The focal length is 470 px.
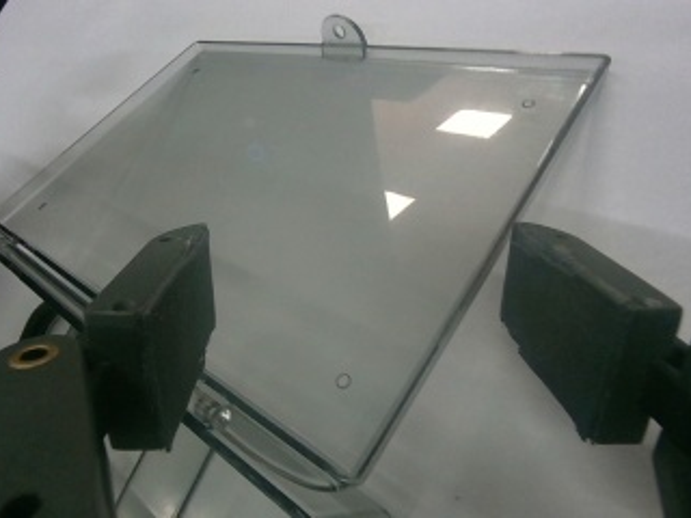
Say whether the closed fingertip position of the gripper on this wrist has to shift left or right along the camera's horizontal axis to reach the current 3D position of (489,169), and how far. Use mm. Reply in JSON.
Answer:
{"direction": "right", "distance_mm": 36}

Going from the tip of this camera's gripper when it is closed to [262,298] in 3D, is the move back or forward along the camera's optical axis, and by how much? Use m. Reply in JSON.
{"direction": "forward", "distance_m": 0.040}

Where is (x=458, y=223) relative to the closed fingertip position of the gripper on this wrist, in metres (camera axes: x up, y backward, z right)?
(0.016, -0.019, 0.027)

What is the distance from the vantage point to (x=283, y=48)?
19.8 cm

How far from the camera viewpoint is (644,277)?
0.106 m

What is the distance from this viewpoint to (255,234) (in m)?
0.165

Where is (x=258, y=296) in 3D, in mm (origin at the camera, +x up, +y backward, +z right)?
(-12, -154, -29)

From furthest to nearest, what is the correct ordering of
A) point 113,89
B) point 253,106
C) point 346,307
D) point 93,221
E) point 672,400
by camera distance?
point 113,89, point 93,221, point 253,106, point 346,307, point 672,400

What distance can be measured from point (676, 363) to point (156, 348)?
0.075 metres

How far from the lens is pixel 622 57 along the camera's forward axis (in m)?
0.128

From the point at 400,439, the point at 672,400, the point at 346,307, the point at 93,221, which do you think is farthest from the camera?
the point at 93,221

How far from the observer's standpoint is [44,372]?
0.205 feet

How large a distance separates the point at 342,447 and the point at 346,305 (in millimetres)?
39

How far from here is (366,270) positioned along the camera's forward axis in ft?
0.457

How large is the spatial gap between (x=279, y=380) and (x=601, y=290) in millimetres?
94

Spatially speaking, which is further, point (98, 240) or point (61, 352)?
point (98, 240)

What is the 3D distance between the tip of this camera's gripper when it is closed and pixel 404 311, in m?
0.022

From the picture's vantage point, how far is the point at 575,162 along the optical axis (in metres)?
0.123

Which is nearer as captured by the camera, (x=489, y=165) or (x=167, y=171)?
(x=489, y=165)

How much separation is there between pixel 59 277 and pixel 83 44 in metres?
0.237

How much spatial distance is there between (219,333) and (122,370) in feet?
0.286

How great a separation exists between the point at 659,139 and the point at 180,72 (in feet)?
0.673

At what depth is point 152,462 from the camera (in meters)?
0.147

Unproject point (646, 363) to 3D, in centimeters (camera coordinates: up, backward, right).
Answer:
(-1.5, -6.7, 4.2)

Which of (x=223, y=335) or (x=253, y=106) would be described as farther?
(x=253, y=106)

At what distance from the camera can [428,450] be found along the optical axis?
0.372 ft

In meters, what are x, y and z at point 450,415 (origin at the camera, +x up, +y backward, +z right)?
(-0.038, -0.114, 0.025)
